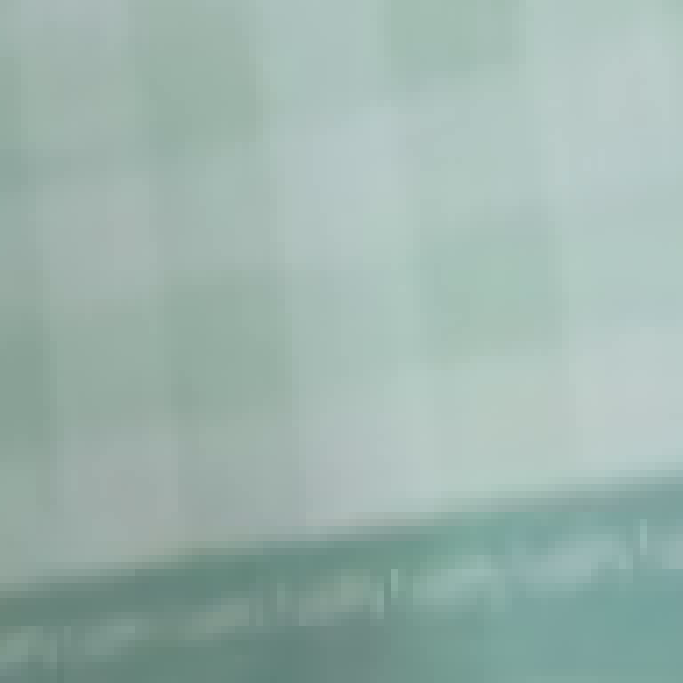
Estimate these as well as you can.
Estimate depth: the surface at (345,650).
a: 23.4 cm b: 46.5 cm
b
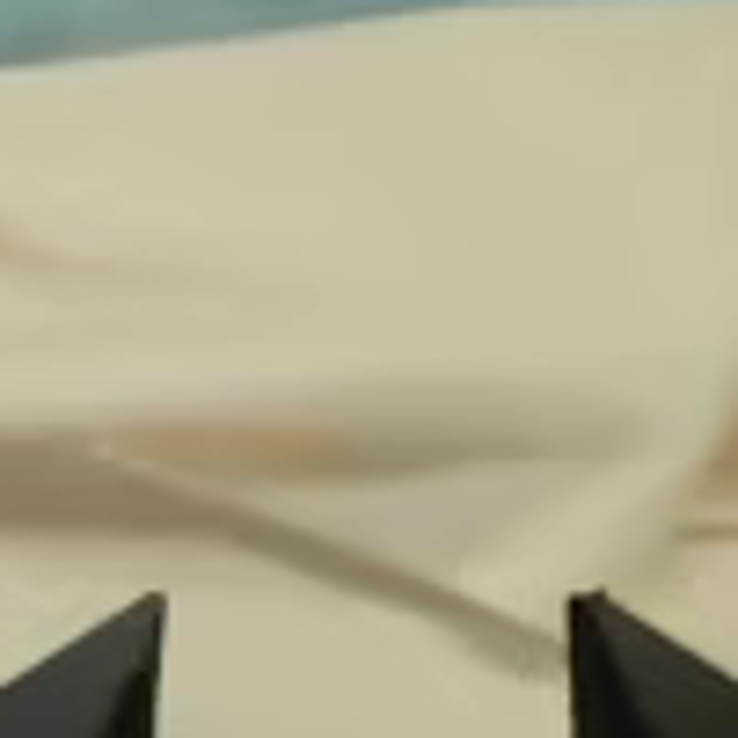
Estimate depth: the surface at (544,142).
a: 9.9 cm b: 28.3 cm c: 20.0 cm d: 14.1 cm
b
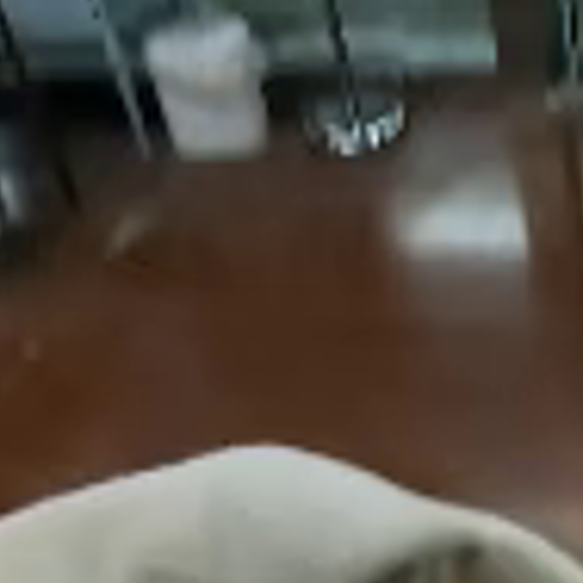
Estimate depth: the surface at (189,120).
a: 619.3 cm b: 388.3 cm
b
